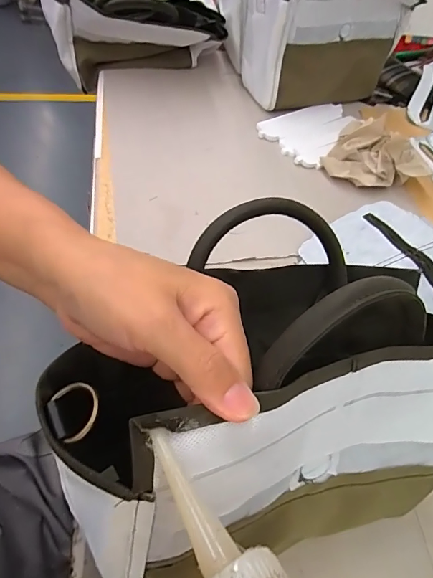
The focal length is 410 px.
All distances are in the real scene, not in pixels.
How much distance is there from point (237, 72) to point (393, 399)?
2.334ft

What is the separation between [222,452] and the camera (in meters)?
0.19

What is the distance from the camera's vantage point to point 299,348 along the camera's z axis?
0.616 ft

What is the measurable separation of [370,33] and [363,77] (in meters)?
0.07

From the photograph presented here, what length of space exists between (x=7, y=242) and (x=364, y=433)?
0.766ft

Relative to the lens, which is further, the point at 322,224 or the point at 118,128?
the point at 118,128

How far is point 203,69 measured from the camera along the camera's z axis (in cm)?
76.8

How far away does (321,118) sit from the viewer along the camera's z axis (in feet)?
2.28

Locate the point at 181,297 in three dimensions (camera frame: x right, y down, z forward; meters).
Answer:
(-0.015, 0.003, 0.186)

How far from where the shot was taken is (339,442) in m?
0.25

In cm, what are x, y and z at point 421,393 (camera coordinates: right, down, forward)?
(12.6, 6.4, 25.2)

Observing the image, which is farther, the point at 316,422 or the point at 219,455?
the point at 316,422

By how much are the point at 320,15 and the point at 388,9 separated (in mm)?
125

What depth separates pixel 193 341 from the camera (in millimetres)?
176

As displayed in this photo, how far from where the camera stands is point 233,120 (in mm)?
693

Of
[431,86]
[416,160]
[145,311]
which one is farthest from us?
[431,86]

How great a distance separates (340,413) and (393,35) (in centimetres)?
69.1

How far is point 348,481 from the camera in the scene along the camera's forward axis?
272 mm

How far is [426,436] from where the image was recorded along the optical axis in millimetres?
265

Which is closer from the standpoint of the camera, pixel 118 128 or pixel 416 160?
pixel 416 160

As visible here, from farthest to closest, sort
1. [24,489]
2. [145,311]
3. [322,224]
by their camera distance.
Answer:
[24,489]
[322,224]
[145,311]

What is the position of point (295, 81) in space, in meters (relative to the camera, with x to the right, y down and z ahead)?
(0.132, -0.344, 0.663)

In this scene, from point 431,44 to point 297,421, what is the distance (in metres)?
0.96
